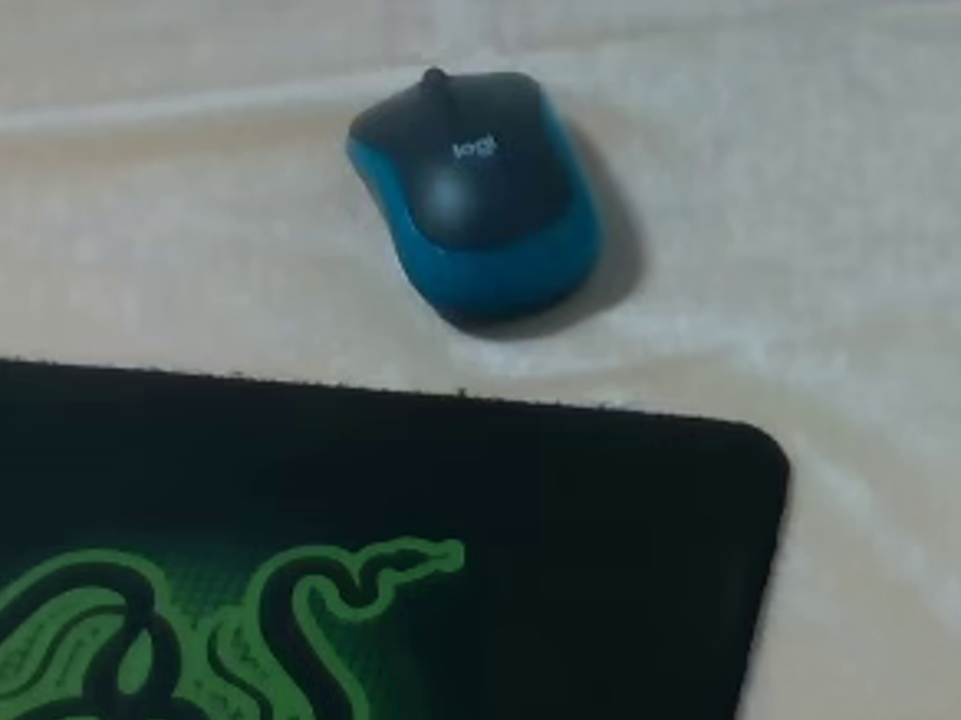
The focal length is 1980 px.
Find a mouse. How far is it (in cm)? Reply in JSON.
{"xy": [468, 162], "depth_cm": 51.0}
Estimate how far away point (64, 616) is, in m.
0.465
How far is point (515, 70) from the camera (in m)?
0.597
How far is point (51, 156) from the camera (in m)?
0.581
